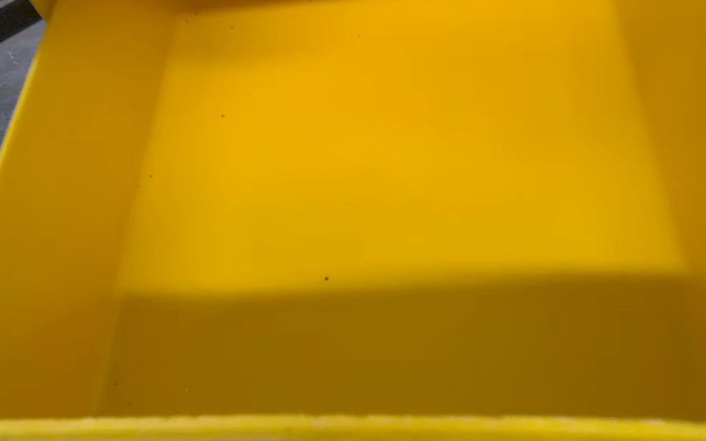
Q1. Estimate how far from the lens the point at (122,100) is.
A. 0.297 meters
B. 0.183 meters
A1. B

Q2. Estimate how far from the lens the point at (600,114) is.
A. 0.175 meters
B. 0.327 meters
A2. A

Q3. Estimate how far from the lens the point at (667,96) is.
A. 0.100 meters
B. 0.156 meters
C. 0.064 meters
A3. B

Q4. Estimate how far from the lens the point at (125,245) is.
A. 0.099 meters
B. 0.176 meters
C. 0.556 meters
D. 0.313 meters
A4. B

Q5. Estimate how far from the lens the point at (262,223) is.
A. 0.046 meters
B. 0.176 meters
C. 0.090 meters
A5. B

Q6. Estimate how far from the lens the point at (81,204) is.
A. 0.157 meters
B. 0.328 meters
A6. A

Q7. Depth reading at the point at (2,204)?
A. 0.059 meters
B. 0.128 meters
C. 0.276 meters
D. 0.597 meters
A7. B

